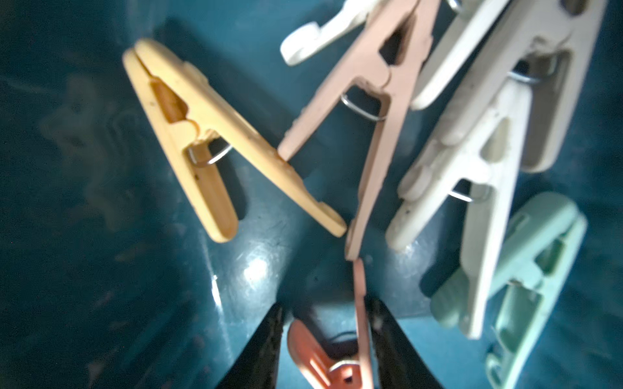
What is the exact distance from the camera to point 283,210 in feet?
0.276

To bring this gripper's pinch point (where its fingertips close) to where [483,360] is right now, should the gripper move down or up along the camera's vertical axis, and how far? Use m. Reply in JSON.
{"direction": "down", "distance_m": 0.023}

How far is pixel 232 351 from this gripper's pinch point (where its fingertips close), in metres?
0.047

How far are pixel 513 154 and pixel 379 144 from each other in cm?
3.9

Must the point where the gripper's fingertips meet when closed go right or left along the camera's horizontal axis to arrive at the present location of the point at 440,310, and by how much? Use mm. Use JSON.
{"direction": "right", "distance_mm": 47}

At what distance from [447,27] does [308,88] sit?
45 mm

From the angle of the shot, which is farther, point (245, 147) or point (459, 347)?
point (459, 347)

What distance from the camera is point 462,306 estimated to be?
8.1 centimetres

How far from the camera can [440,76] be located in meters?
0.058

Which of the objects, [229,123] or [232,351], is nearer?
[229,123]

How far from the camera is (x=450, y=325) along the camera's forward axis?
0.084 m

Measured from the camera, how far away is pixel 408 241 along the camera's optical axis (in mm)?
73

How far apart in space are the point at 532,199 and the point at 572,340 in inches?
2.04

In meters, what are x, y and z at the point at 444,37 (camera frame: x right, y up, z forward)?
(0.035, 0.040, 0.062)

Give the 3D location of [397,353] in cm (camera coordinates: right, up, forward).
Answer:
(2.1, -4.3, 6.1)

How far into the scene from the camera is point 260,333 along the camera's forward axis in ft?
0.259

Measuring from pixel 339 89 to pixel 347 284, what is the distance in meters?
0.069

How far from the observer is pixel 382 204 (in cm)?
8.2

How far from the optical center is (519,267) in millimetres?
73

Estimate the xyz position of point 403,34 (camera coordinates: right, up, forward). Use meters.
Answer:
(0.024, 0.043, 0.064)

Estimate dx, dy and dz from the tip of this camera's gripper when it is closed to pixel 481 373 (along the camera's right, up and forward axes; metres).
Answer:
(0.074, -0.030, 0.007)

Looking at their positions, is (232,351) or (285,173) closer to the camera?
(285,173)

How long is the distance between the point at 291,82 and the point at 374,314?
0.083 metres

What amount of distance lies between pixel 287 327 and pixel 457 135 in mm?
96

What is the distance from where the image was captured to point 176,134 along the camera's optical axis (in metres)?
0.065
